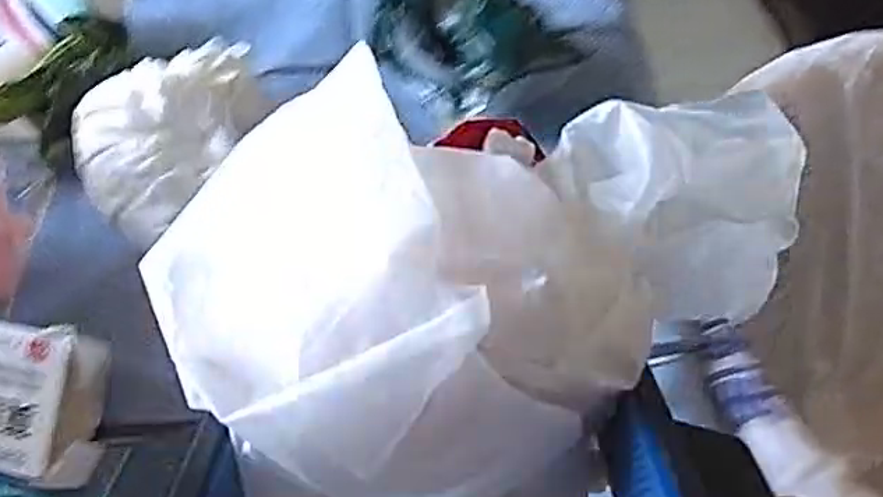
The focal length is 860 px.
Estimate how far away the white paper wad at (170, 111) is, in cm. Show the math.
True size ≈ 6.8 cm
Edge pixels: (91, 200), (227, 47)
Size in pixels = √((227 - 91)² + (200 - 47)²) = 205 px
Depth = focal length × true size / size in pixels = 860 × 6.8 / 205 = 28.5 cm
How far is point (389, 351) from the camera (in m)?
0.09
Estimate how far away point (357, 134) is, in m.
0.10
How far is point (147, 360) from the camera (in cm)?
23.7
